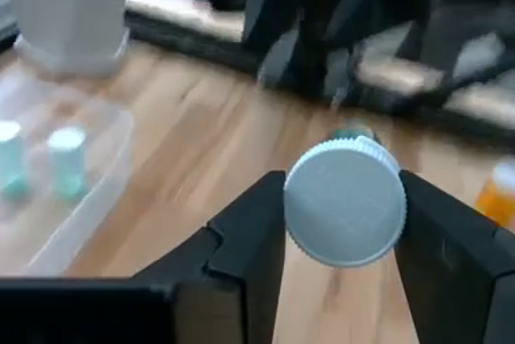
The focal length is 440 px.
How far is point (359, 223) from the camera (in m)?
0.091
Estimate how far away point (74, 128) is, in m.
0.471
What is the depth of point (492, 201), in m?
0.464
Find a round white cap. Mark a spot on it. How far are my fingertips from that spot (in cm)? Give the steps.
Where the fingertips would meet: at (343, 193), depth ≈ 11.0 cm
Round white cap: at (344, 201), depth ≈ 9.1 cm
Forward = object depth − fingertip depth = 9.1 − 11.0 = -1.9 cm
Right of the fingertips ≈ -0.2 cm
Down from the fingertips ≈ -0.1 cm
Straight-line distance = √(forward² + right² + down²) = √((-1.9)² + (-0.2)² + (-0.1)²) = 1.9 cm
